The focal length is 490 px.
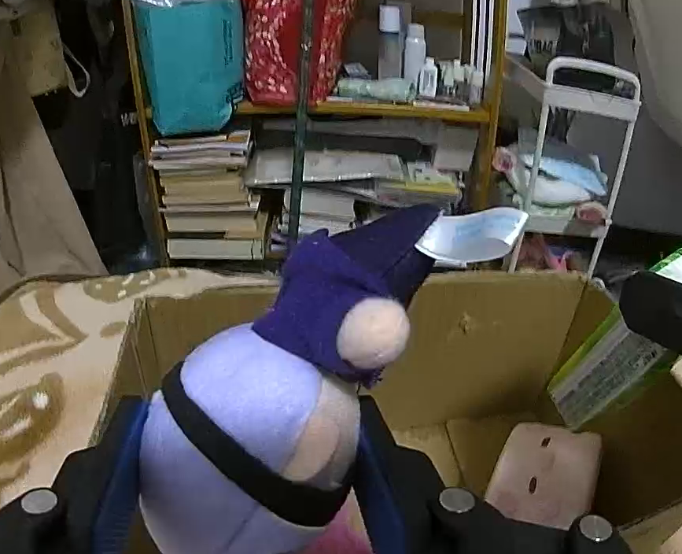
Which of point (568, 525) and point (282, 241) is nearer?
point (568, 525)

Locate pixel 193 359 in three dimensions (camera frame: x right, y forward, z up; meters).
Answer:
(-0.032, 0.102, -0.018)

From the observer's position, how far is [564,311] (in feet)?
0.87

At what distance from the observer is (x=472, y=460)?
274mm

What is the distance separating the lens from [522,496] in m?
0.20

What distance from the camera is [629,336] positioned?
0.15 meters

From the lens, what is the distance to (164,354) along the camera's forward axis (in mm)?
230

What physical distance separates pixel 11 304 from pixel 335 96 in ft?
2.27

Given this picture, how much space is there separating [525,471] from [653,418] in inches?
2.76

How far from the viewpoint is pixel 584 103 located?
69.4 centimetres

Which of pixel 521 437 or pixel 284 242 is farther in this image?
pixel 284 242

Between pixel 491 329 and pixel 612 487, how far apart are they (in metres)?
0.11

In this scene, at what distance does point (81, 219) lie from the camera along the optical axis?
0.86m

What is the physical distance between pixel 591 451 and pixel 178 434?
0.678 ft

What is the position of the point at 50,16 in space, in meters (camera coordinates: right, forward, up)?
(-0.525, 0.705, 0.509)

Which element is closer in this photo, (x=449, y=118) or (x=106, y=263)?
(x=449, y=118)

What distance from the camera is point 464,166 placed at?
100.2 cm

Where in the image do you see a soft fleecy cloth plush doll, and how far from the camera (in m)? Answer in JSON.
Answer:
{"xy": [254, 439], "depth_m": 0.086}
